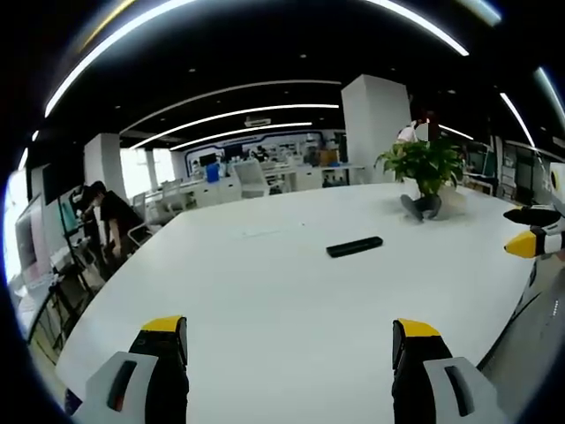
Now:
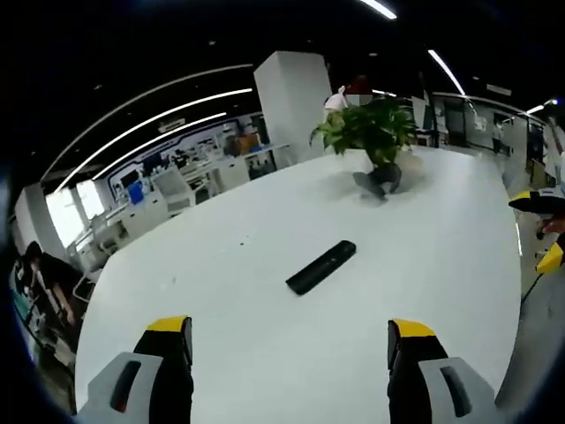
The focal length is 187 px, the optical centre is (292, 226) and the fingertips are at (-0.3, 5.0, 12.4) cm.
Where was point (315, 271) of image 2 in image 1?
[349, 247]
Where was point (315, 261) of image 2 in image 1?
[351, 242]
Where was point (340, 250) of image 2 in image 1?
[372, 241]
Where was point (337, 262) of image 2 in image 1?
[368, 246]
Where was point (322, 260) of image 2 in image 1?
[357, 243]
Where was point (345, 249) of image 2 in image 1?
[375, 241]
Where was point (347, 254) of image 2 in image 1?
[376, 244]
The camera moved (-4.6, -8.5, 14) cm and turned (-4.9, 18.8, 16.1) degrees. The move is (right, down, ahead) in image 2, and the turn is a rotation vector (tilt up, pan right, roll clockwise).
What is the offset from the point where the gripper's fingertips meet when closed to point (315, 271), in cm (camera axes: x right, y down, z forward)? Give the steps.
Match in image 1: (349, 247)
Lens distortion: small
Without the rotation = (349, 247) rotated by (4.9, -18.8, -16.1) degrees = (288, 223)
Parallax in y = 223 - 271 = -48 px
Pixels from centre = 223 - 226 = -3 px
Depth = (focal length · move down - pixels from centre · move ahead) / parallax = (187 · (-8.5) - (-3) · 14) / (-48) = (-1589.5 - (-42)) / (-48) = -1547.5 / (-48) = 32.2 cm
Right of the camera ≈ 4.1 cm
Down from the camera ≈ 8.1 cm
From the fingertips = (right, down, depth) - fingertips = (4.1, 8.1, 32.2) - (-0.3, 5.0, 12.4) = (4.4, 3.1, 19.8) cm
If I closed now, would that point be between the fingertips? no
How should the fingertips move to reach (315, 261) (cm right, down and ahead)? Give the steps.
Match in image 1: (351, 242)
Lens distortion: small
Without the rotation = (351, 242) rotated by (4.9, -18.8, -16.1) degrees = (288, 218)
Parallax in y = 218 - 261 = -43 px
Pixels from centre = 218 - 226 = -8 px
Depth = (focal length · move down - pixels from centre · move ahead) / parallax = (187 · (-8.5) - (-8) · 14) / (-43) = (-1589.5 - (-112)) / (-43) = -1477.5 / (-43) = 34.4 cm
Right of the camera ≈ 4.4 cm
Down from the camera ≈ 6.5 cm
From the fingertips = (right, down, depth) - fingertips = (4.4, 6.5, 34.4) - (-0.3, 5.0, 12.4) = (4.7, 1.5, 22.0) cm
If I closed now, would that point be between the fingertips? no
